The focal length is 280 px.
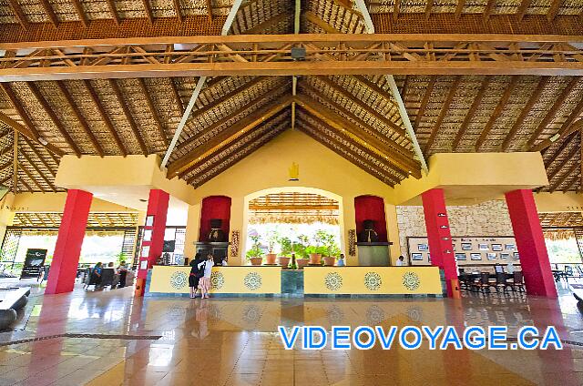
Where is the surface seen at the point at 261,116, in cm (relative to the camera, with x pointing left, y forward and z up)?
(110, 1028, 287)

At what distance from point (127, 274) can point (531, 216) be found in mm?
16042

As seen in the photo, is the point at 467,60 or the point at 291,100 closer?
the point at 467,60

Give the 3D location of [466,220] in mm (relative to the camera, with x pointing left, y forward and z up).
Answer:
(-8019, 12609, -1271)

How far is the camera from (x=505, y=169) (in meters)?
8.91

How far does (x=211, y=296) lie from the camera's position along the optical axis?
341 inches

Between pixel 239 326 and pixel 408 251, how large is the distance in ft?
31.5

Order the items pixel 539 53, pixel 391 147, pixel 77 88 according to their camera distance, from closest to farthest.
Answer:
pixel 539 53 < pixel 77 88 < pixel 391 147

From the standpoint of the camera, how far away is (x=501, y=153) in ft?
29.6

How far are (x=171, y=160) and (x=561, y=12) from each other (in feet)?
35.6

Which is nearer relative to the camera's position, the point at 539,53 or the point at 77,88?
the point at 539,53

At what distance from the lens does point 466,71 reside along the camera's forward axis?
5367mm

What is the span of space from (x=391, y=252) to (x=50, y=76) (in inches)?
488

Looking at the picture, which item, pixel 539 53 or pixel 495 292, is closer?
pixel 539 53

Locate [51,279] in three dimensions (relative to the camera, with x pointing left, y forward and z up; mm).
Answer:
(7733, 8883, -2773)

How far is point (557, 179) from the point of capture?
12172mm

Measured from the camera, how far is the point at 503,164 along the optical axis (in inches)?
352

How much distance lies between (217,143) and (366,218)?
7664 millimetres

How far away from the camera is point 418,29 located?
558 cm

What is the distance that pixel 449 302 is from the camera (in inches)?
293

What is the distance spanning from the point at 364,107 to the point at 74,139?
9.32 m

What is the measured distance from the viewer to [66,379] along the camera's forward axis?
2.58 m

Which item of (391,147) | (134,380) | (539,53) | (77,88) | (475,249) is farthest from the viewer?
(475,249)
